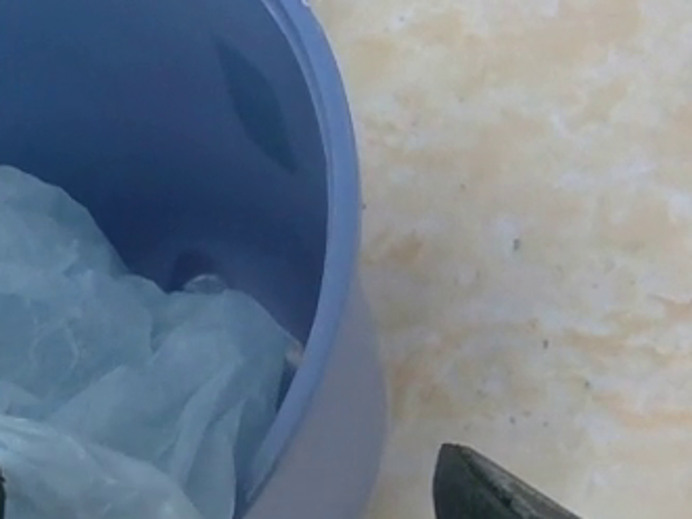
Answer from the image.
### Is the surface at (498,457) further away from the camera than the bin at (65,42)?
Yes.

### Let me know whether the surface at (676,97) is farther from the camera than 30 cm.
Yes.

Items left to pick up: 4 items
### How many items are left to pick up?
There are 4 items left to pick up.

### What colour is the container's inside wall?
Dark blue

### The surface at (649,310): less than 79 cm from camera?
Yes.

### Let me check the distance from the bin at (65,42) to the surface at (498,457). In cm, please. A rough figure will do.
As the crow flies, the bin at (65,42) to the surface at (498,457) is 28 cm.

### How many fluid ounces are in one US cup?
8 fluid ounces

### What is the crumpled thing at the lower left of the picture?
It is a crumpled, thin plastic bag.

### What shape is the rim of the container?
Round, like a curved arc

